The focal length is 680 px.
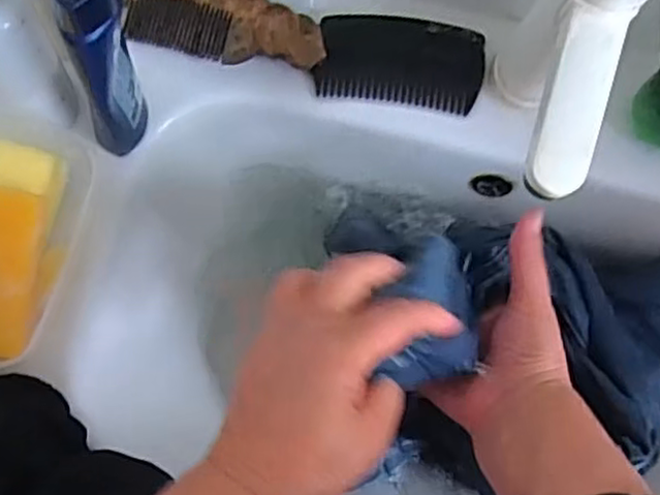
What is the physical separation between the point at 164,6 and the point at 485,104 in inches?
9.11

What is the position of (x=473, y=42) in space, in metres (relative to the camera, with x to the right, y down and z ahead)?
(0.093, -0.134, 0.523)

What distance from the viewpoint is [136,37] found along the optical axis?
19.38 inches

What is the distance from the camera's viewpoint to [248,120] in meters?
0.543

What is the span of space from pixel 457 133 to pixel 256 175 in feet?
0.497

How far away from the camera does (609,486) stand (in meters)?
0.344

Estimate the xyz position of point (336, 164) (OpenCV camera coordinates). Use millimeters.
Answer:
(0, -60, 559)

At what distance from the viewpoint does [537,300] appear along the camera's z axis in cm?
42.5

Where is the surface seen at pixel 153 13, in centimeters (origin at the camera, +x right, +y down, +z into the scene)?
(-12.6, -15.7, 49.7)

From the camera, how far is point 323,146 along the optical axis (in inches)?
21.65

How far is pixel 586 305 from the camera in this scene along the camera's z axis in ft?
1.618

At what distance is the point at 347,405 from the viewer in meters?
0.310

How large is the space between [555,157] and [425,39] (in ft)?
0.547

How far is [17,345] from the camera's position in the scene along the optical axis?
0.395m

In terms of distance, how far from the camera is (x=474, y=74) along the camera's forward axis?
515 mm

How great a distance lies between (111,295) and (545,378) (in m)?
0.286
